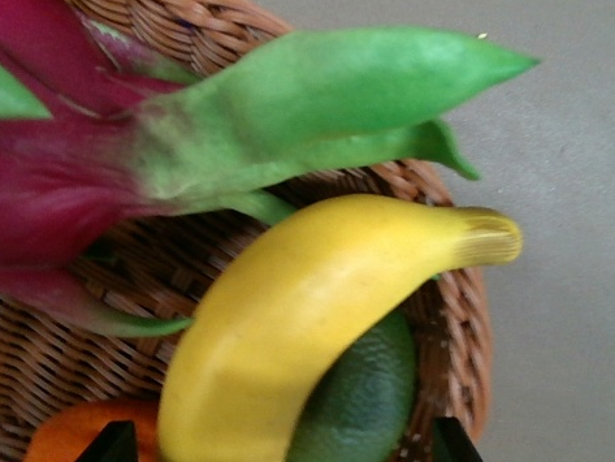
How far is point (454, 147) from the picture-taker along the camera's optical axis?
0.122 meters

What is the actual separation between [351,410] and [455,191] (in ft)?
0.373

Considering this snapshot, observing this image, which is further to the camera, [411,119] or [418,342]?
[418,342]

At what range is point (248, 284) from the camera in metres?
0.132

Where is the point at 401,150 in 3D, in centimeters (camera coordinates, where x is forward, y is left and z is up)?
(13.3, -2.5, 2.1)

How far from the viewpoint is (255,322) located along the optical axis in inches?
5.06

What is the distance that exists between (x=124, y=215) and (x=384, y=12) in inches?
5.42

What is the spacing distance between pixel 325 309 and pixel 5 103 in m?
0.083

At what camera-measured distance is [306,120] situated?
3.92 inches

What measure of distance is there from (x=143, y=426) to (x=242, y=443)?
0.231 ft

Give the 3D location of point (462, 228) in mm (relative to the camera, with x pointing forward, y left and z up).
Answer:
(144, -45, 1)

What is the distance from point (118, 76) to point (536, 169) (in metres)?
0.179

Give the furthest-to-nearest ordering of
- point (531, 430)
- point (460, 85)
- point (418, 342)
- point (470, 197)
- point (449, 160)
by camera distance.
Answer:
point (531, 430)
point (470, 197)
point (418, 342)
point (449, 160)
point (460, 85)

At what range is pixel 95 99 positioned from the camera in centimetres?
12.8

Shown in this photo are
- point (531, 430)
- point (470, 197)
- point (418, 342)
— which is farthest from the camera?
point (531, 430)

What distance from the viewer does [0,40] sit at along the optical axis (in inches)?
4.58

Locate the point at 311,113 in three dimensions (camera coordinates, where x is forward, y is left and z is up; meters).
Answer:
(0.098, -0.001, 0.023)

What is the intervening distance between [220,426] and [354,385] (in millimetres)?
48

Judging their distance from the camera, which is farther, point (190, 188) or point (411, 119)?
point (190, 188)

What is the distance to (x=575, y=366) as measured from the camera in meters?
0.246

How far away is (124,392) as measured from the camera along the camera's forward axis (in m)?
0.222

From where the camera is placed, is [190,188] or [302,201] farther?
[302,201]

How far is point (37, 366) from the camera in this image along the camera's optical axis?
0.722 feet
